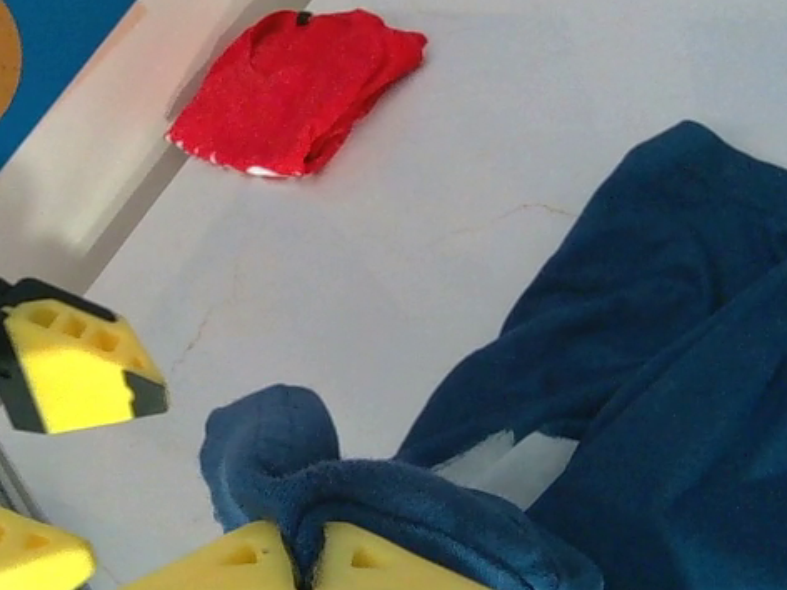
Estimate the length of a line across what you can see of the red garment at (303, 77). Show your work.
Actual size ~ 19.8 cm
Opposite edges: (222, 164), (366, 11)
Apparent size = sqrt((366 - 222)**2 + (164 - 11)**2) = 210 px
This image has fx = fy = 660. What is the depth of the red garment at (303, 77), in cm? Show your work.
Depth = focal length * actual size / apparent size = 660 * 19.8 / 210 = 62.2 cm
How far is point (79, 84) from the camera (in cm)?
68.5
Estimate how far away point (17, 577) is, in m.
0.169
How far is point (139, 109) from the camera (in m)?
0.735
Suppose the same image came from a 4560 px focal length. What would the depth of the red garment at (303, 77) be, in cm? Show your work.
Depth = focal length * actual size / apparent size = 4560 * 19.8 / 210 = 429.9 cm
